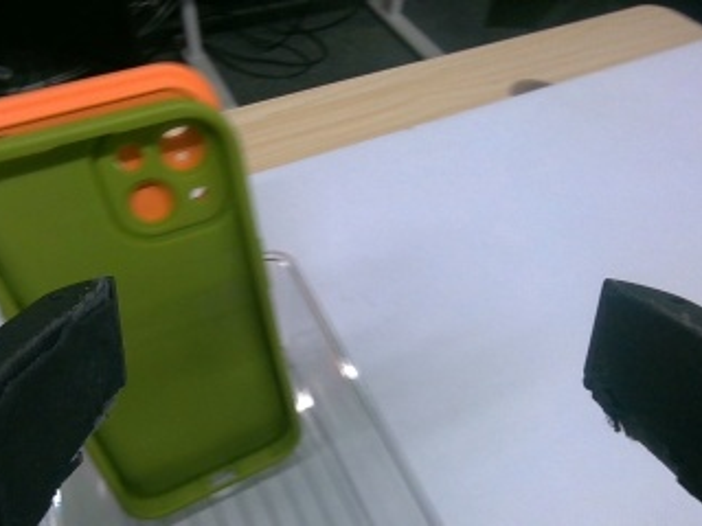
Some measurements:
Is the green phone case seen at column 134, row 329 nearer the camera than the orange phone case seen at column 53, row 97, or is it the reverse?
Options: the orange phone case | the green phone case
the orange phone case

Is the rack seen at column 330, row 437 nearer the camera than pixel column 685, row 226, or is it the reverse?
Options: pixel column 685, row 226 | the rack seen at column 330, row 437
the rack seen at column 330, row 437

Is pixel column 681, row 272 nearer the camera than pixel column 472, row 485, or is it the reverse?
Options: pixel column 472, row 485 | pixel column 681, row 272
pixel column 472, row 485

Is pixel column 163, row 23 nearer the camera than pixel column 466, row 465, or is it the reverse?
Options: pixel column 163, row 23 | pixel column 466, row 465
pixel column 466, row 465

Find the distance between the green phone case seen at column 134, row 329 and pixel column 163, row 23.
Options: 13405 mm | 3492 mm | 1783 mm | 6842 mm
1783 mm

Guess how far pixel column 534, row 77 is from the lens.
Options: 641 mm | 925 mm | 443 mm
443 mm

